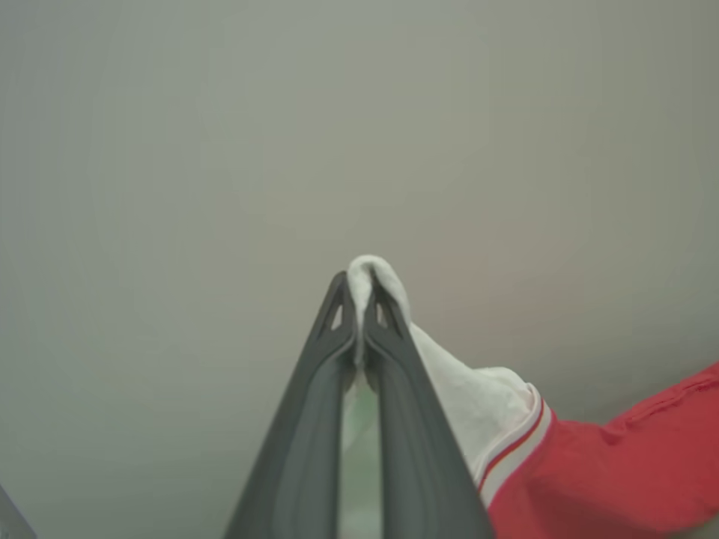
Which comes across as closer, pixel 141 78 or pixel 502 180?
pixel 141 78

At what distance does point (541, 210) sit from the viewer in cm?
40.1

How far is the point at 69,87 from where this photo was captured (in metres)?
0.28

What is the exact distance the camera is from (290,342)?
15.56 inches

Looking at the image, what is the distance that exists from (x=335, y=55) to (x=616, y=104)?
30.7cm

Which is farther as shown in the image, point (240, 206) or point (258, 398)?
point (258, 398)

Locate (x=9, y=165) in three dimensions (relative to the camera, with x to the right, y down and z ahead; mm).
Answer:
(-297, -88, 285)

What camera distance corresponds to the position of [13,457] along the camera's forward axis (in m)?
0.39

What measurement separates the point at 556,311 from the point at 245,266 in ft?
1.21

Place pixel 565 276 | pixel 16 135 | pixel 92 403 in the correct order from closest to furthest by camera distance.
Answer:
pixel 16 135, pixel 92 403, pixel 565 276

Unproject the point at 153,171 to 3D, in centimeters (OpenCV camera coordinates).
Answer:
(-18.2, -8.6, 31.0)

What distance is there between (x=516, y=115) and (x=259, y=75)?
0.25 m

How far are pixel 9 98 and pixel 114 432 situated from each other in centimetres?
34.5

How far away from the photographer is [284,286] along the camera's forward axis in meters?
0.37

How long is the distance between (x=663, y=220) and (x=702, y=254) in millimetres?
98

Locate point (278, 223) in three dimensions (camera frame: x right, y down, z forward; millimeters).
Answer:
(-78, -45, 347)

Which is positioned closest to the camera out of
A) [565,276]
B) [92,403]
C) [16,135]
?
[16,135]

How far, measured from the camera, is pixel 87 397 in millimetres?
374

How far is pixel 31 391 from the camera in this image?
14.21 inches

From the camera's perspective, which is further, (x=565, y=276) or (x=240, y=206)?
(x=565, y=276)

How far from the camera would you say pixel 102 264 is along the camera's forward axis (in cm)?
32.8

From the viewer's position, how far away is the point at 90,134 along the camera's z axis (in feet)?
0.96

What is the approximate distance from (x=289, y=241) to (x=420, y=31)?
8.89 inches
